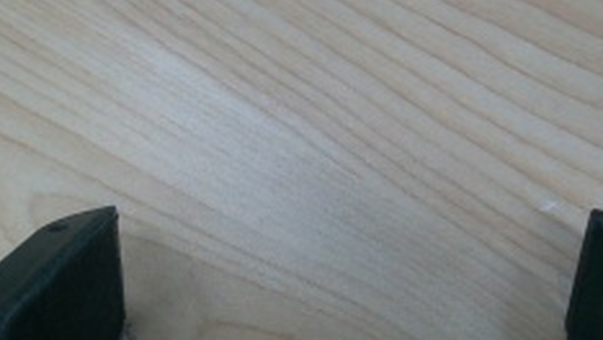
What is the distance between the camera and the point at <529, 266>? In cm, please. 10.6
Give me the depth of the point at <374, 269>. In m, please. 0.106
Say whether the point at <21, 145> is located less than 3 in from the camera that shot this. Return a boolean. False
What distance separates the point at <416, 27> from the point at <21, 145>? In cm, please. 9.5
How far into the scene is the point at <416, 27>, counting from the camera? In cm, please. 13.9
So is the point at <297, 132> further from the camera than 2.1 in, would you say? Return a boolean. True
